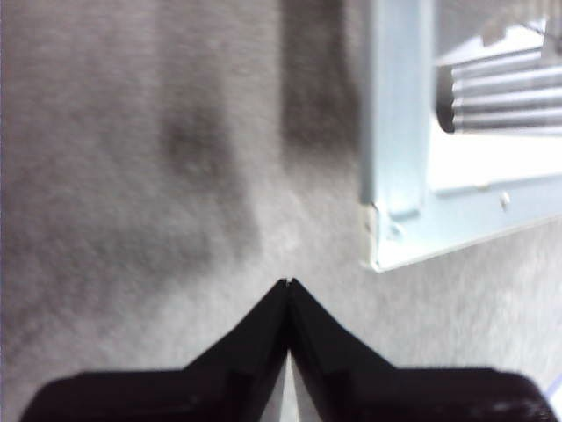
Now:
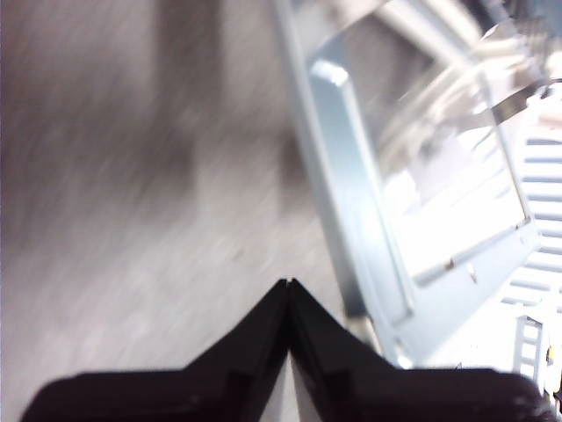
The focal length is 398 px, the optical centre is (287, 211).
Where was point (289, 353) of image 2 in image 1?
on the gripper
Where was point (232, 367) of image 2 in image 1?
on the gripper
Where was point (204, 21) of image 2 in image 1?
out of view
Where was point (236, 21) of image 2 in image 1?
out of view
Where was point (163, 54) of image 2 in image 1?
out of view
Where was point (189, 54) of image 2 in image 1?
out of view
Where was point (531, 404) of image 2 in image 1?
on the gripper
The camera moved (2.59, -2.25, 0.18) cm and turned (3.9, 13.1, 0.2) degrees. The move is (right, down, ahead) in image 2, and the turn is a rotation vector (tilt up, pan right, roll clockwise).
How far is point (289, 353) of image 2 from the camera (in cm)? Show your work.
In image 1: it moves with the camera, so can't triangulate
Depth by eye ≈ 11.8 cm
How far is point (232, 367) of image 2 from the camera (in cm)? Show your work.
In image 1: it moves with the camera, so can't triangulate
Depth by eye ≈ 7.9 cm
